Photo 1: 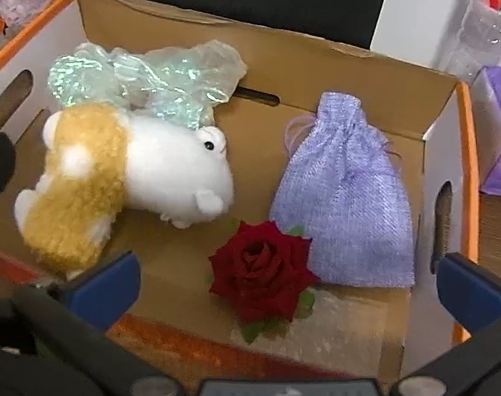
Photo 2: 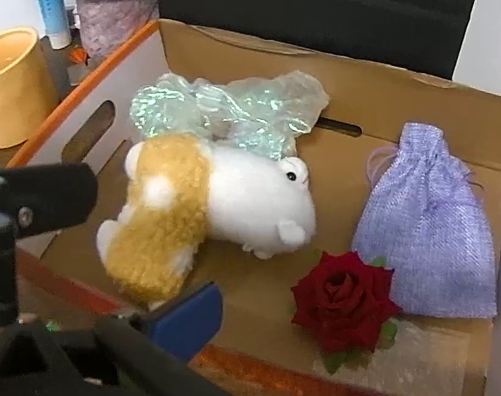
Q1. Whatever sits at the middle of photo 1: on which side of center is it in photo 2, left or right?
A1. Right

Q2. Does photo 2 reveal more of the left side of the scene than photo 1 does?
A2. Yes

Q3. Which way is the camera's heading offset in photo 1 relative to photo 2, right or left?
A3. Right

